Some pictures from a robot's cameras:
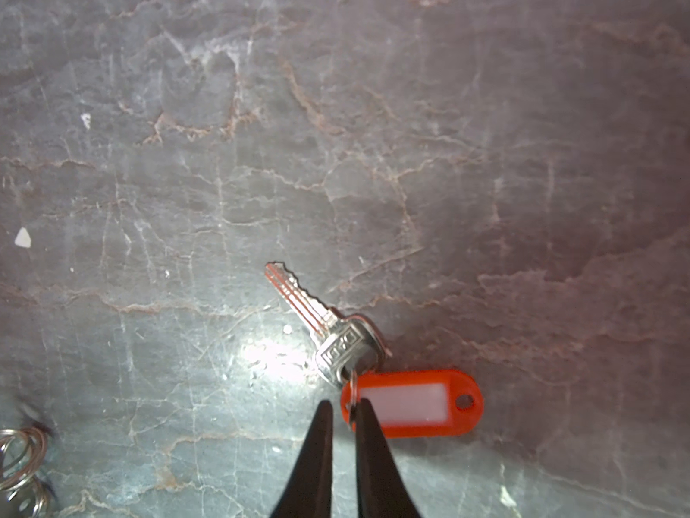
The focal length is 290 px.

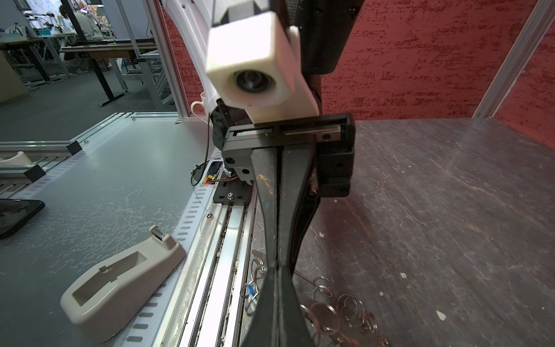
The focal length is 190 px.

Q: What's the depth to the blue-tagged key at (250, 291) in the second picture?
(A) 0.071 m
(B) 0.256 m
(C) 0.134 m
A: B
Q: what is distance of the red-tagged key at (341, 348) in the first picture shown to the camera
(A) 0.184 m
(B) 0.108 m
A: B
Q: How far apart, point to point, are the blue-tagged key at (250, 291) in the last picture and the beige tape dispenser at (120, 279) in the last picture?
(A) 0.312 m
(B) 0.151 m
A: B
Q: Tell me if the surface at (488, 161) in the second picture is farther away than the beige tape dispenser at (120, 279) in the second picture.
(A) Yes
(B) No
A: A
